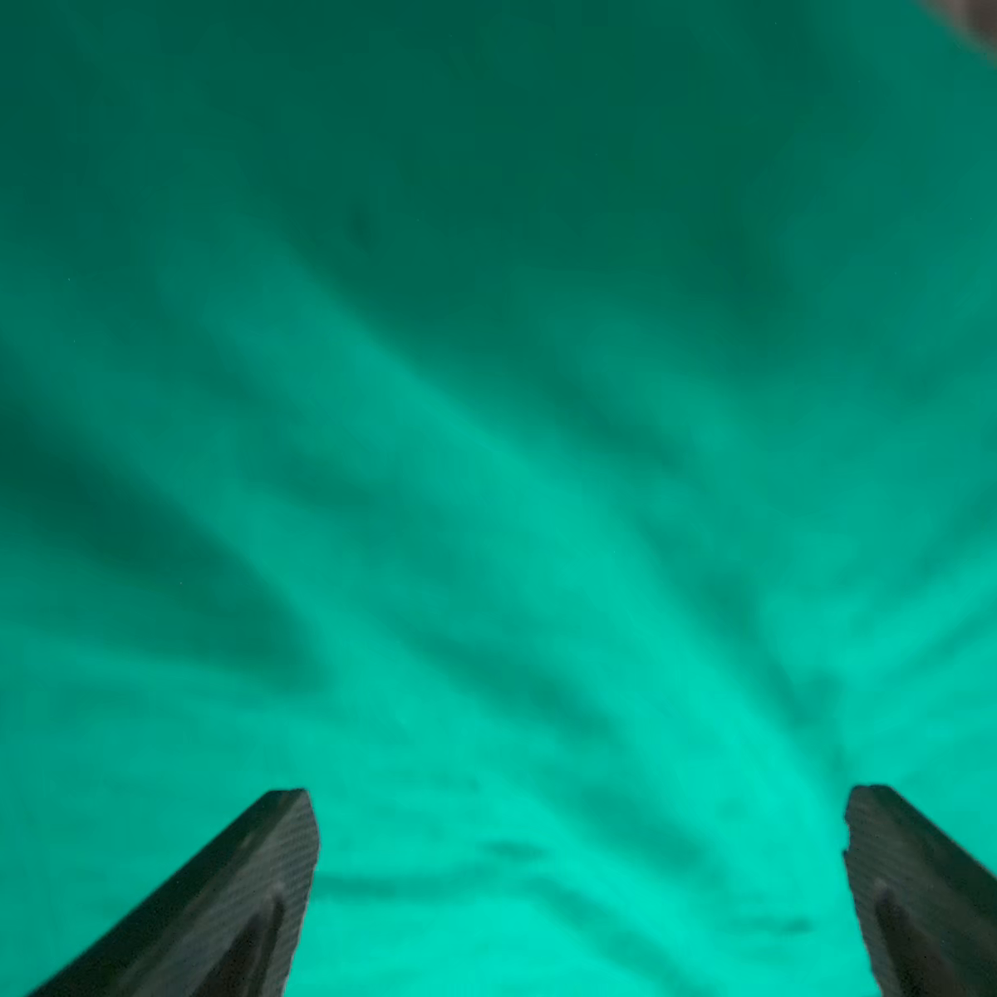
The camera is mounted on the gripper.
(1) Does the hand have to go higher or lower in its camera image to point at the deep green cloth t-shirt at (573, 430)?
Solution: Up.
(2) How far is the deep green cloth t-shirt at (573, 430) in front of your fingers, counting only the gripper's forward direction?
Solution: 1.7 cm.
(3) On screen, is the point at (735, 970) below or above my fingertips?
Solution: Below.
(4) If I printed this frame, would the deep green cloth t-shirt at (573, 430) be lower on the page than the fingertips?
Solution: No.
